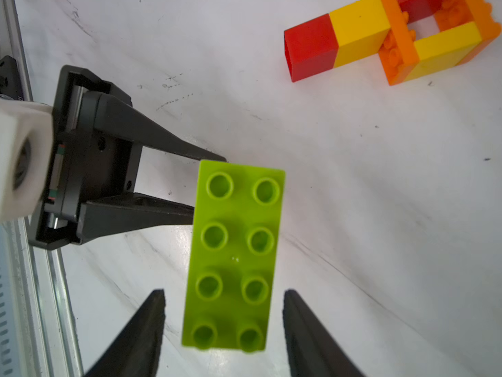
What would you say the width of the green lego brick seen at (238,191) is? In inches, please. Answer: About 1.1 inches
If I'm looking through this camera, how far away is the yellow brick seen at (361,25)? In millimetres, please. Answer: About 186 millimetres
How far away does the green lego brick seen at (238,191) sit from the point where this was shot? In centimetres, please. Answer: About 7.6 centimetres
